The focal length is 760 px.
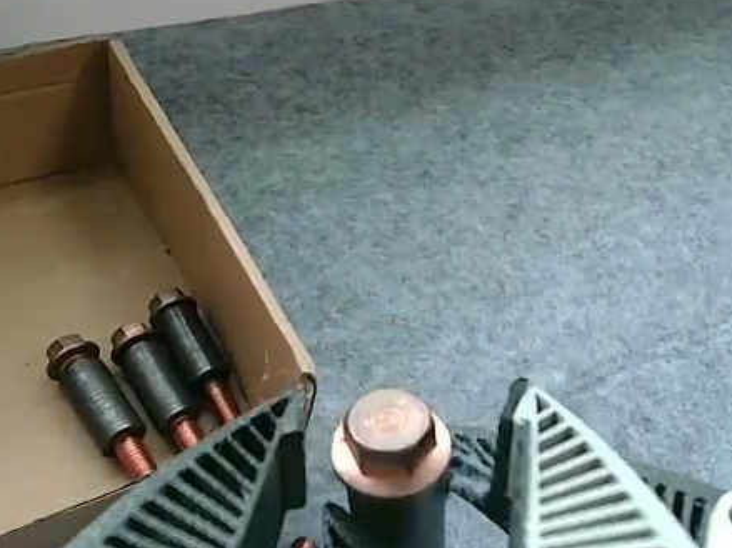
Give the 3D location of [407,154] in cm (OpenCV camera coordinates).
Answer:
(2.2, -6.3, 39.6)

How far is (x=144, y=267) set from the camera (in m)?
0.31

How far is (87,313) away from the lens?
0.961 ft

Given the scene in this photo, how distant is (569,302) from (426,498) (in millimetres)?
258

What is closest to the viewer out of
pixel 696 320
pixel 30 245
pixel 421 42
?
pixel 30 245

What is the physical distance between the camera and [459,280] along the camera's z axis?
13.90 inches

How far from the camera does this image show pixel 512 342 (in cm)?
34.0

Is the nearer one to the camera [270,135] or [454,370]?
[454,370]

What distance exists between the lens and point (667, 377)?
1.145 ft

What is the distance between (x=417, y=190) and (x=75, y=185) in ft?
0.54

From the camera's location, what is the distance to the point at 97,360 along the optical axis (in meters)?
0.27

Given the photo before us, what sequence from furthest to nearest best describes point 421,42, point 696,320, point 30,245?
point 421,42
point 696,320
point 30,245

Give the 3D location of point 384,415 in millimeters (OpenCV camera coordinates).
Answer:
(3, 22, 119)

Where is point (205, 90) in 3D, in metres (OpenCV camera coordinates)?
(-0.083, -0.095, 0.389)

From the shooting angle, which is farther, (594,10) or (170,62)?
(594,10)

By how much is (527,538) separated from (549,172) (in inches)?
13.69

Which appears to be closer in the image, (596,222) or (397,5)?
(596,222)

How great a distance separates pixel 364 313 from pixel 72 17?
253mm

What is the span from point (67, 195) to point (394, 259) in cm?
14.9

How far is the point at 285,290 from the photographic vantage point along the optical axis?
1.064ft

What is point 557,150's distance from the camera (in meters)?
0.43

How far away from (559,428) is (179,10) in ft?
1.36

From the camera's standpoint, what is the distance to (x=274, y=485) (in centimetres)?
10.9
